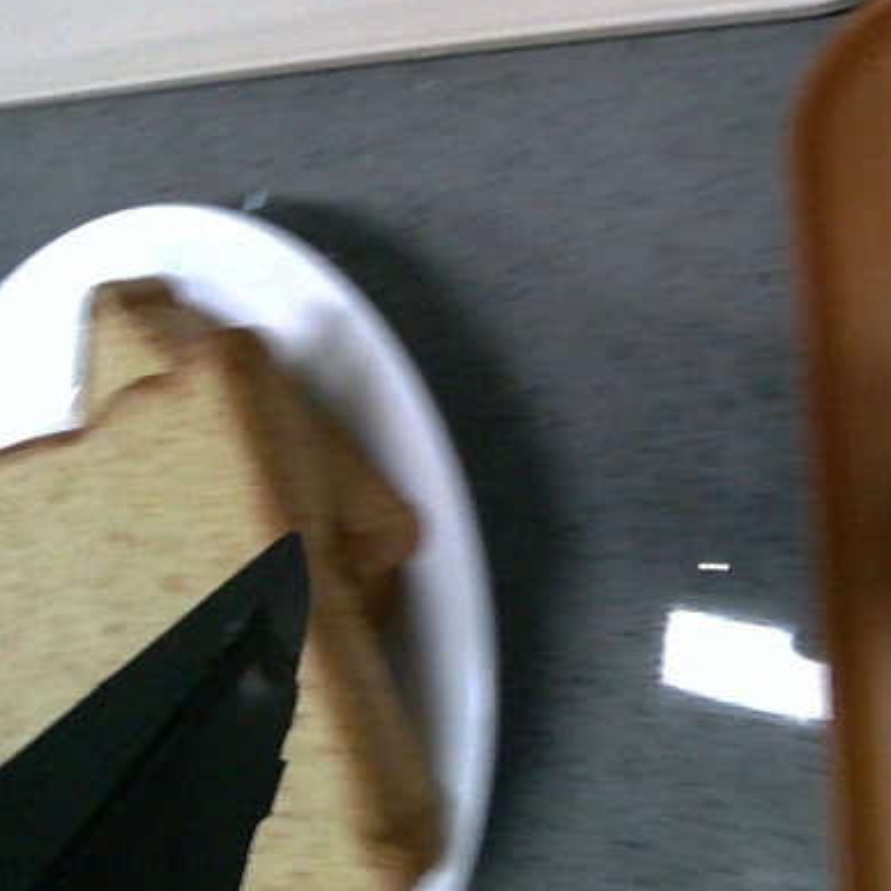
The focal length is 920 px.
What lateral offset separates the round glossy white plate near <5, 383> from the gripper's fingertips in metres? Answer in JSON. Positive means right. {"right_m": -0.175}
How far forward until the jaws are level with the round glossy white plate near <5, 383> in metres? Answer in JSON. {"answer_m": 0.159}
